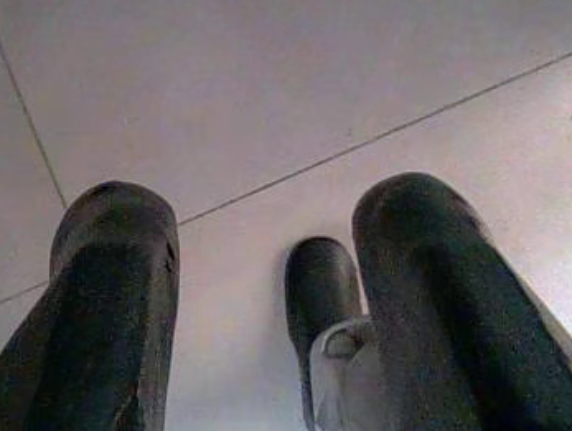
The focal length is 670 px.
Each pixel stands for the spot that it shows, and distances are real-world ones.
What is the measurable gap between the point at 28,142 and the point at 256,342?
0.953 feet

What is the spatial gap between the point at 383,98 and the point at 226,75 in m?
0.148

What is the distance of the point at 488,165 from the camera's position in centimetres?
63.7

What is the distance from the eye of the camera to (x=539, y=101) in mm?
638

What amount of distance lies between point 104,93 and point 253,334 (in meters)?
0.269

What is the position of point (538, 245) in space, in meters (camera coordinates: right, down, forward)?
(0.228, 0.026, 0.639)

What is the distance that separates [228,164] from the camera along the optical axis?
0.633m

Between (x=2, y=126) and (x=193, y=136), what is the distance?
0.189 meters

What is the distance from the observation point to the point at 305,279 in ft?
2.005

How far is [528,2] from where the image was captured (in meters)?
0.638

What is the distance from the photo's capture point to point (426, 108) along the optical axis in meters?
0.635

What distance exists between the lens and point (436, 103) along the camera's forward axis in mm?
635

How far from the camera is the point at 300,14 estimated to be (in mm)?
632

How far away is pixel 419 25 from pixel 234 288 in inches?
11.79

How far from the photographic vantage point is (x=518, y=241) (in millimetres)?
638

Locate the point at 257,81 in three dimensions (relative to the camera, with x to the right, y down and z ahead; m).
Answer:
(-0.027, -0.126, 0.632)

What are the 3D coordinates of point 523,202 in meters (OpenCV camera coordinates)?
(0.216, -0.013, 0.638)

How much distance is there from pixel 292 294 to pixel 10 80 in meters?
0.342
